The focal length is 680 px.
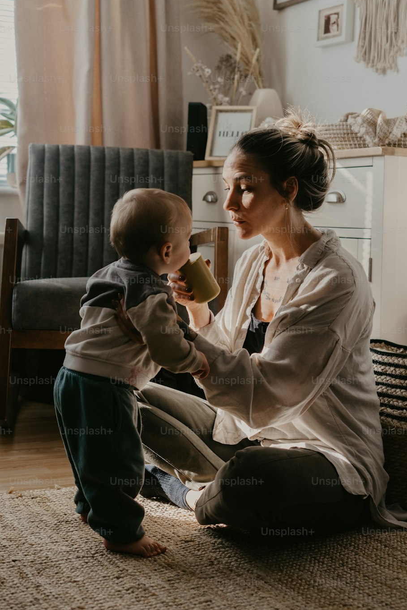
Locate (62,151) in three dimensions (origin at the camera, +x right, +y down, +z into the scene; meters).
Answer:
(-0.56, -0.61, 2.70)

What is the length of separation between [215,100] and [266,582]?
7.84 ft

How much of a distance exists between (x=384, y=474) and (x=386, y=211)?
810mm

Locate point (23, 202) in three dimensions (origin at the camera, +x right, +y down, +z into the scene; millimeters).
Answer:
(-768, -436, 2912)

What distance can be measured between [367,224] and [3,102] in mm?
1757

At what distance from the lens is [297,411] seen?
138 cm

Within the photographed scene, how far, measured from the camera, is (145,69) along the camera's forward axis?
3.01 m

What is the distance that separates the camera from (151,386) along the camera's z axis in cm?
167

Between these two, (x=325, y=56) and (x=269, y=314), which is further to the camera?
(x=325, y=56)

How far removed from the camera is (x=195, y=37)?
328 centimetres

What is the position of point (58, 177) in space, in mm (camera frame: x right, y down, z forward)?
(-571, -501, 2683)

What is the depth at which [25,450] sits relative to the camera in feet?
6.78

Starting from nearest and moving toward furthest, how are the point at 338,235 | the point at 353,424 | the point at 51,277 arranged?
1. the point at 353,424
2. the point at 338,235
3. the point at 51,277

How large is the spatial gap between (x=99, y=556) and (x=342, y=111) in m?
2.07

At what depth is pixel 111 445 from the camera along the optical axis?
1.29m

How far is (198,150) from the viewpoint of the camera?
9.95 feet

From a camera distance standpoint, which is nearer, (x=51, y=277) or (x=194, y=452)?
(x=194, y=452)

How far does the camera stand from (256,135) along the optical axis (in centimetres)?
148

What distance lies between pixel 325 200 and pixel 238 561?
49.2 inches

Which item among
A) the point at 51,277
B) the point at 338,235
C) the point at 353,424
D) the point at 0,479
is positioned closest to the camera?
the point at 353,424

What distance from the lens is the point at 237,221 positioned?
1489 millimetres

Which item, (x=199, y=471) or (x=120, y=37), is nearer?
(x=199, y=471)

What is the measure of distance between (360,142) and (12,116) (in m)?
1.61
